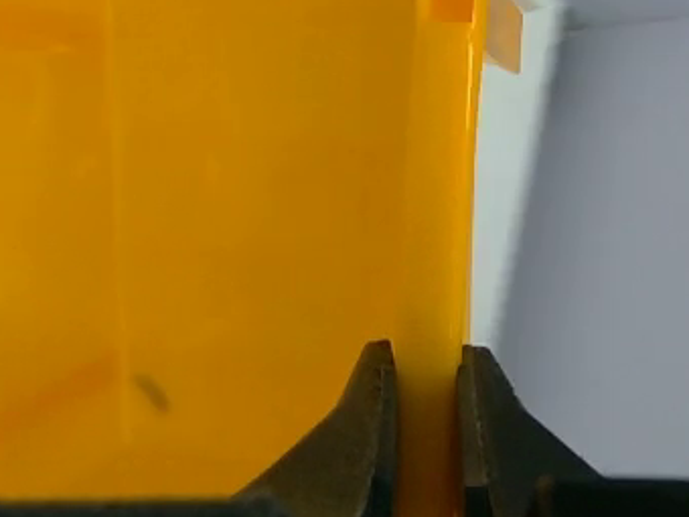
I'd like the distance from the camera to the surface at (590,374).
(A) 37.3 inches
(B) 11.2 inches
(C) 16.7 inches
(D) 25.0 inches
(D)
Is the surface at (621,9) farther from the camera than the surface at (345,264), or is it the other way around?
(A) the surface at (621,9)
(B) the surface at (345,264)
(A)
Judging from the image, how far is the surface at (345,264) from the surface at (550,181)?
(A) 12.2 inches
(B) 20.3 inches
(C) 33.6 inches
(D) 7.4 inches
(B)
Judging from the image, how far is the surface at (363,112) from the surface at (621,9)?
(A) 20.2 inches
(B) 41.2 inches
(A)
How far does the surface at (590,374) sit from the surface at (625,155)?
(A) 7.2 inches
(B) 21.9 inches
(C) 12.6 inches
(D) 4.1 inches
(A)
which is deeper the surface at (550,181) or the surface at (363,112)
(A) the surface at (550,181)
(B) the surface at (363,112)
(A)
Tell me the distance from the viewpoint to the surface at (625,155).
(A) 25.1 inches
(B) 12.9 inches
(A)
